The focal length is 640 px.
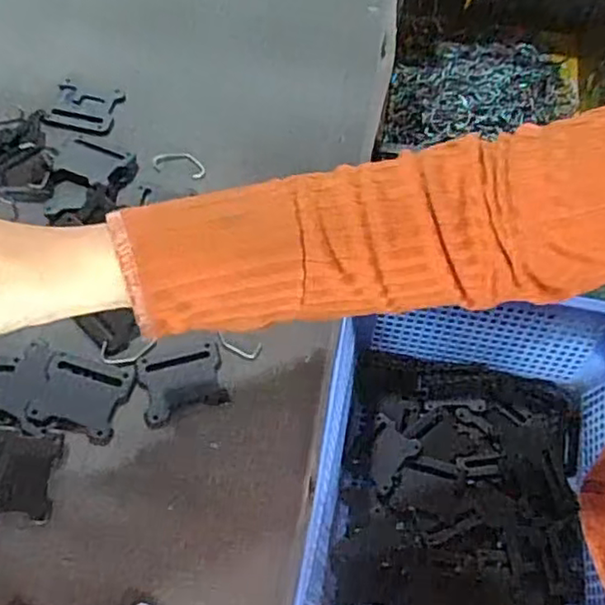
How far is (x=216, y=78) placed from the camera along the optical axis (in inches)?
21.59

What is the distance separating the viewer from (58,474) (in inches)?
14.32

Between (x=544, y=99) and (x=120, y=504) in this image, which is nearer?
(x=120, y=504)

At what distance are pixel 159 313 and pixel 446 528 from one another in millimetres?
293

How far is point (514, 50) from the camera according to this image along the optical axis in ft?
2.547

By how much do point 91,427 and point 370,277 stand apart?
18.9 cm

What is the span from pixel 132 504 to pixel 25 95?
1.074ft

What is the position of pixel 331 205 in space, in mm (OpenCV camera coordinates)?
(14, -46, 302)

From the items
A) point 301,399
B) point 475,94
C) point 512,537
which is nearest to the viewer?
point 301,399

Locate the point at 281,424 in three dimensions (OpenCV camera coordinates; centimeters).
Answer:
(-1.3, 7.3, 38.3)

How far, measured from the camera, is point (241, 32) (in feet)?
1.845

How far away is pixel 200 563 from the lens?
1.142 ft

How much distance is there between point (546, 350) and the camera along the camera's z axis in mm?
505

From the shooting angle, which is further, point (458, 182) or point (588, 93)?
point (588, 93)

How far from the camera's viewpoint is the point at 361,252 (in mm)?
304

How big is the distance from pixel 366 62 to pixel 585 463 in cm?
37.9

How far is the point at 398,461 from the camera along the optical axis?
19.20 inches

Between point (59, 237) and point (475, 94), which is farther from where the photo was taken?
point (475, 94)

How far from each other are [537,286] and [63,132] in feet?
1.163

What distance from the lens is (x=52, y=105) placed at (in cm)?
49.8

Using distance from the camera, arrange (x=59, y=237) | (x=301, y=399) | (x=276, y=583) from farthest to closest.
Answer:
1. (x=301, y=399)
2. (x=276, y=583)
3. (x=59, y=237)

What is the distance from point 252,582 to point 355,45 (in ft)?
1.409

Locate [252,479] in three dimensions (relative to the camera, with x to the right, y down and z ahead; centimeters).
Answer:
(-2.8, 10.2, 37.0)
